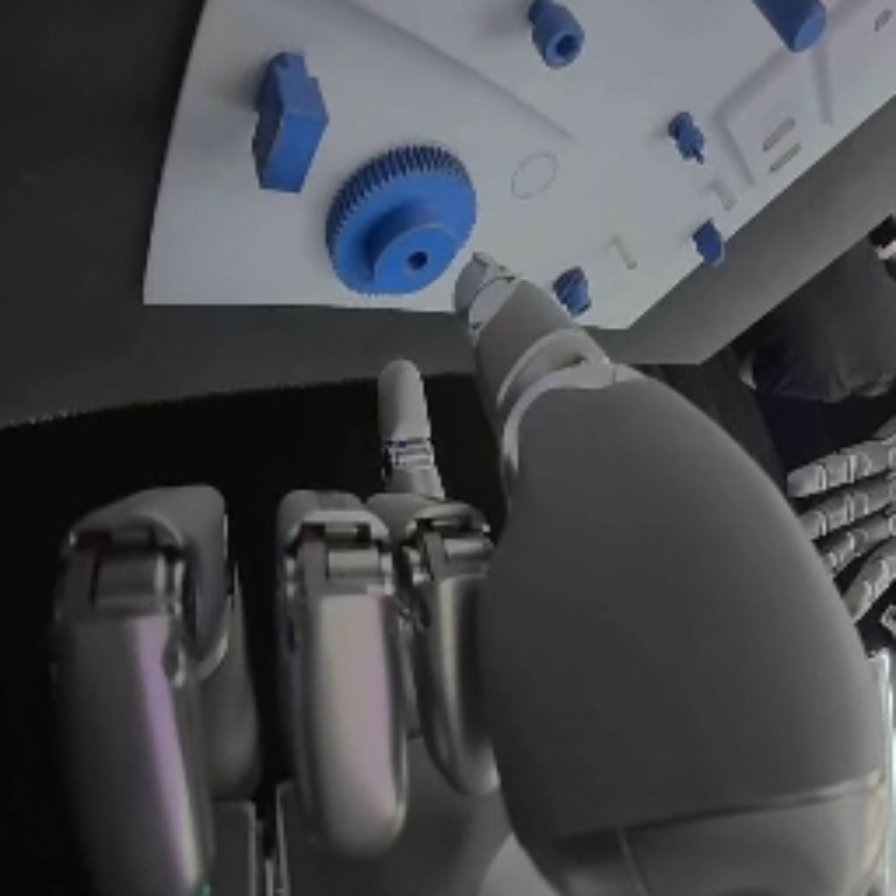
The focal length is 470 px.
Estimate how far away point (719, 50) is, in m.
0.16
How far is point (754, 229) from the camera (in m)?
0.37
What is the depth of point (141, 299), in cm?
13.0
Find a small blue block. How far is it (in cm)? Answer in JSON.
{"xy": [288, 124], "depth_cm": 9.3}
